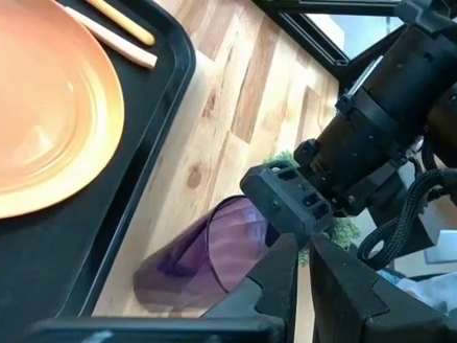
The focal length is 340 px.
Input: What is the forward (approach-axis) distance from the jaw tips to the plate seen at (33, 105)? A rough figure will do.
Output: 249mm
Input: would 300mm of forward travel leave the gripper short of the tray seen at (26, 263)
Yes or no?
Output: no
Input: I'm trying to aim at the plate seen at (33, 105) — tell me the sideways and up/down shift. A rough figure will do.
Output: left: 255mm, up: 22mm
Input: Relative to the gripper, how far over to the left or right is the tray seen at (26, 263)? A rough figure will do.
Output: left: 234mm
